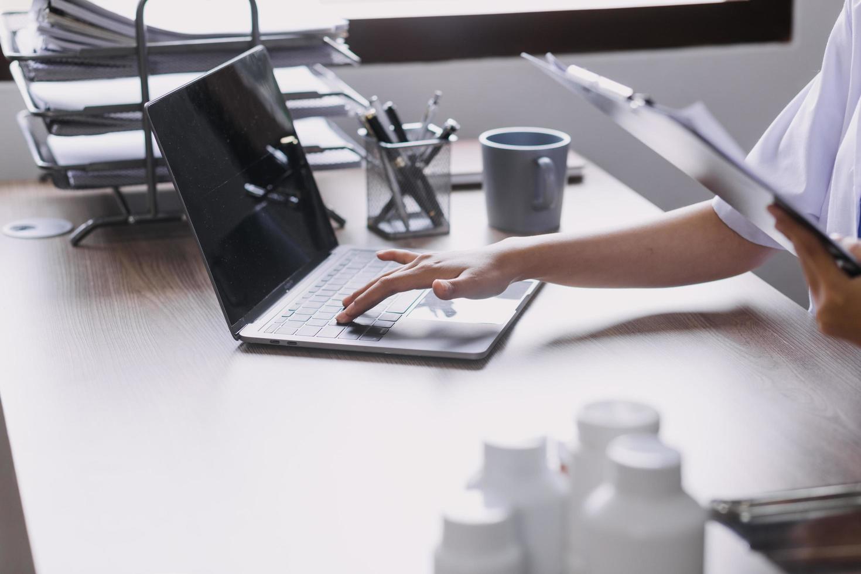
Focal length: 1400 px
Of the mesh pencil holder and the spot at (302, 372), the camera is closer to the spot at (302, 372).
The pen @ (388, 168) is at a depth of 5 feet.
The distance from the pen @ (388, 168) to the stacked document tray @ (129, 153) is 1 foot.
